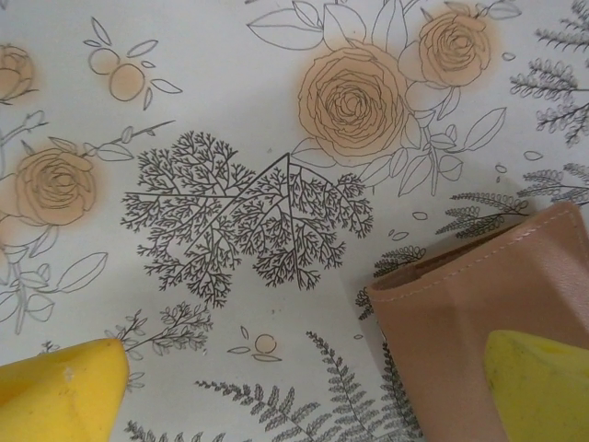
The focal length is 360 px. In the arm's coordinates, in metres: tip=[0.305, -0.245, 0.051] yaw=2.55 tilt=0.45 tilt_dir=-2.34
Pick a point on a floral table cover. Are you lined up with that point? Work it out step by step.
Floral table cover: at (217, 165)
Where the gripper would land: (295, 317)
Gap right in the image ~ -0.026 m
Gap up in the image ~ 0.053 m
Image right, in the arm's axes = (cos(yaw), sin(yaw)) = (cos(2.55), sin(2.55)) = (-0.830, 0.558)
Image up, in the arm's axes = (-sin(yaw), cos(yaw)) = (-0.558, -0.830)
Move = gap right * image right + gap up * image up = -0.026 * (-0.830, 0.558) + 0.053 * (-0.558, -0.830) = (-0.008, -0.058) m
Target = tip + move = (0.305, -0.245) + (-0.008, -0.058) = (0.297, -0.303) m
Distance to move = sqrt((-0.008)**2 + (-0.058)**2) = 0.059 m
Lined up (within 0.02 m)? 0.059 >= 0.02, so no
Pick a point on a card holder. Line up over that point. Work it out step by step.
Card holder: at (520, 278)
Where the gripper would land: (295, 317)
Gap right in the image ~ 0.068 m
Gap up in the image ~ 0.015 m
Image right, in the arm's axes = (cos(yaw), sin(yaw)) = (cos(2.55), sin(2.55)) = (-0.830, 0.558)
Image up, in the arm's axes = (-sin(yaw), cos(yaw)) = (-0.558, -0.830)
Move = gap right * image right + gap up * image up = 0.068 * (-0.830, 0.558) + 0.015 * (-0.558, -0.830) = (-0.065, 0.025) m
Target = tip + move = (0.305, -0.245) + (-0.065, 0.025) = (0.240, -0.220) m
Distance to move = sqrt((-0.065)**2 + 0.025**2) = 0.070 m
Lined up to begin with (within 0.02 m)? 0.070 >= 0.02, so no
